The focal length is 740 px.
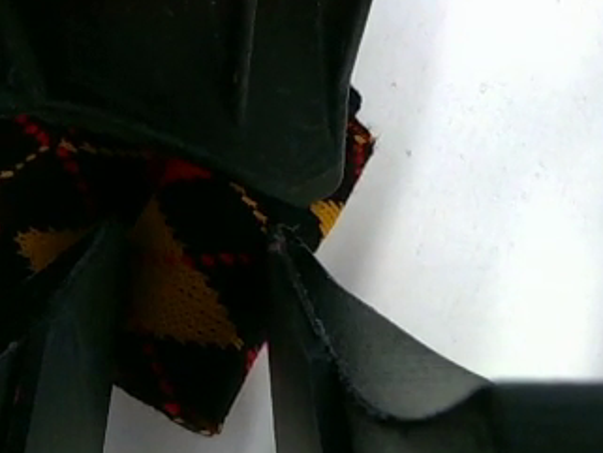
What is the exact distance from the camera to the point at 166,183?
153 mm

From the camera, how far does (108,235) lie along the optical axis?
5.20 inches

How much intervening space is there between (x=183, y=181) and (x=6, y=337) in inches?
2.78

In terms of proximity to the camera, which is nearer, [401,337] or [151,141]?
[401,337]

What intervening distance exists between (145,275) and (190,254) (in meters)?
0.011

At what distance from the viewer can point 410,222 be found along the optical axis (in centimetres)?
20.1

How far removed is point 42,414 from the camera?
84 mm

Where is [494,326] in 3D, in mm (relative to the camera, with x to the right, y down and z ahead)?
(51, 26, 208)

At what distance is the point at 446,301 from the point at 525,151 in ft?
0.168

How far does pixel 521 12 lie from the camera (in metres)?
0.223

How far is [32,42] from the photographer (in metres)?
0.091

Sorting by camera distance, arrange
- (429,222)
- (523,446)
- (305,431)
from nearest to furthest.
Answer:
1. (523,446)
2. (305,431)
3. (429,222)

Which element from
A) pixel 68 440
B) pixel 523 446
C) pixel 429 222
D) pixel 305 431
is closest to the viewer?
pixel 523 446

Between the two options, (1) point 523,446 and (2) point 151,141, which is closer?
(1) point 523,446

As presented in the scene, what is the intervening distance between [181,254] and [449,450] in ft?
0.382

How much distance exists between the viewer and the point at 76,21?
0.315 ft

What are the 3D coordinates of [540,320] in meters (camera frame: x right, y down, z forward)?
(0.065, 0.025, 0.214)

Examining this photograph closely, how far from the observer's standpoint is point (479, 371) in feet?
0.671

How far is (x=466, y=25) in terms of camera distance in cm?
21.5

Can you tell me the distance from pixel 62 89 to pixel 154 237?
60 millimetres

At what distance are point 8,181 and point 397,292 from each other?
0.102 meters

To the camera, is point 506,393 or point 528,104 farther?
point 528,104

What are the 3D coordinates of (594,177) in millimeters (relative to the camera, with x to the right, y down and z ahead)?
(86, -15, 227)
